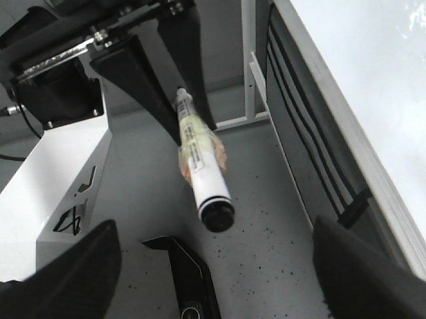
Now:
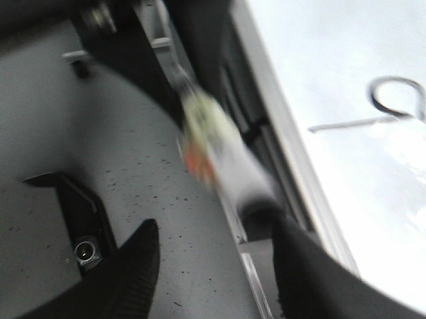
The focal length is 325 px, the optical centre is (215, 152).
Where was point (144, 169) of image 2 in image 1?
[248, 237]
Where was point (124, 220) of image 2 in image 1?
[228, 289]
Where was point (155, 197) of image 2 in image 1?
[259, 267]
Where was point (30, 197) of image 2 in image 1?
[147, 258]
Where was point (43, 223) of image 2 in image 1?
[156, 284]
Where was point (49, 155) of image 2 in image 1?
[165, 219]
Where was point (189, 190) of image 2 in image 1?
[295, 263]
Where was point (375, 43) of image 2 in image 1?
out of view
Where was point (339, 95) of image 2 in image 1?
out of view
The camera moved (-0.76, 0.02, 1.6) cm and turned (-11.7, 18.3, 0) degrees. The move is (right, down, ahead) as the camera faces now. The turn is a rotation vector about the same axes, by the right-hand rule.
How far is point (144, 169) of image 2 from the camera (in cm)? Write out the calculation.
Same point in image 1: (248, 237)
Lens distortion: small
Corrected for the turn = (248, 237) rotated by (11.7, -18.3, 0) degrees = (143, 169)
Shift in x = 143 - 144 = -1 px, too small to triangulate
Depth by eye ≈ 111.1 cm
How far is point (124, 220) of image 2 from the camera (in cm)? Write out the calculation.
Same point in image 1: (228, 289)
Lens distortion: small
Corrected for the turn = (228, 289) rotated by (11.7, -18.3, 0) degrees = (124, 219)
Shift in y = 219 - 220 = -1 px, too small to triangulate
Depth by eye ≈ 104.3 cm
